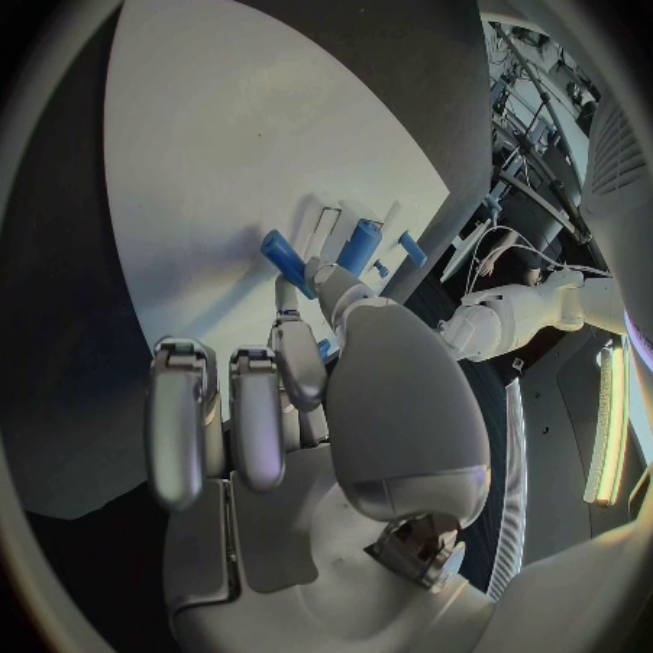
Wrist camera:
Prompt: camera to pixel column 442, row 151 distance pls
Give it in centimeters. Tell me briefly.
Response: The camera sees pixel column 442, row 151 at a depth of 17.2 cm.

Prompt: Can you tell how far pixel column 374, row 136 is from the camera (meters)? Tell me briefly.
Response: Pixel column 374, row 136 is at a depth of 0.113 m.

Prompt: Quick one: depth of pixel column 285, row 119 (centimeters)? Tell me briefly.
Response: Pixel column 285, row 119 is at a depth of 7.5 cm.

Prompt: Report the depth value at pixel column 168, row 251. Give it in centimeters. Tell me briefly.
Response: Pixel column 168, row 251 appears at a camera distance of 7.8 cm.

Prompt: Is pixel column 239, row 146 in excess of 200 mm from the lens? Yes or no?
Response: no

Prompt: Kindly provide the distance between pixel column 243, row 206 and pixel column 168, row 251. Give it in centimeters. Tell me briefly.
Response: As the crow flies, pixel column 243, row 206 to pixel column 168, row 251 is 4.5 cm.

